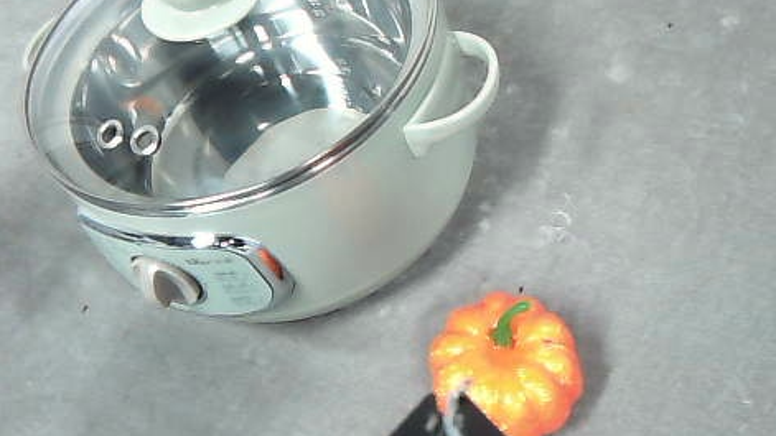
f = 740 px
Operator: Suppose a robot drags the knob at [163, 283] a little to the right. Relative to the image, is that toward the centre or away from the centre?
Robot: toward the centre
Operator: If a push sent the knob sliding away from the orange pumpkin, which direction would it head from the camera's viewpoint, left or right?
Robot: left
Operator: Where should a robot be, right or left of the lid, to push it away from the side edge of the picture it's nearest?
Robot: left
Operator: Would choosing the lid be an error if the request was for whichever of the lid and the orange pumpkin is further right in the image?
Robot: yes
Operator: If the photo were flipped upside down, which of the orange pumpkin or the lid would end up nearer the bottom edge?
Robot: the lid
